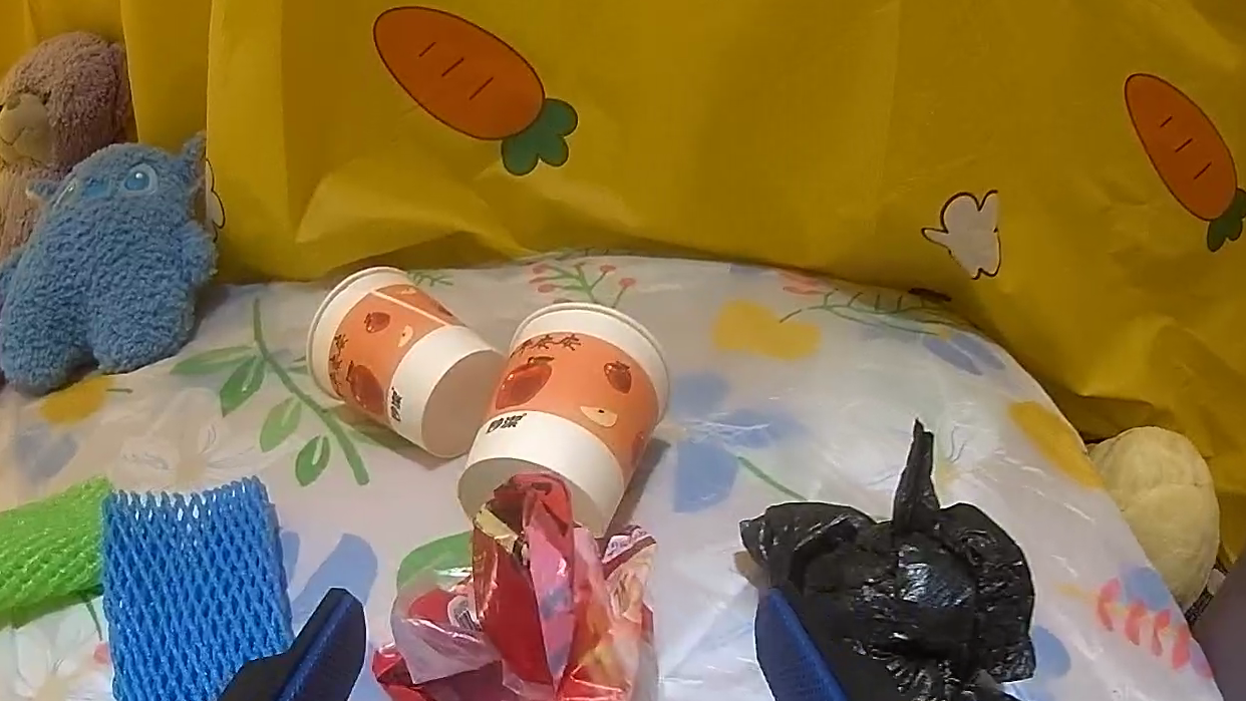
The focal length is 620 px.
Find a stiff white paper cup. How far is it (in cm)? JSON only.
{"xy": [411, 367], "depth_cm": 24.9}
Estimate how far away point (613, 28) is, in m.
0.325
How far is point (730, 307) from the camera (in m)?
0.355
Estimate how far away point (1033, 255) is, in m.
0.309
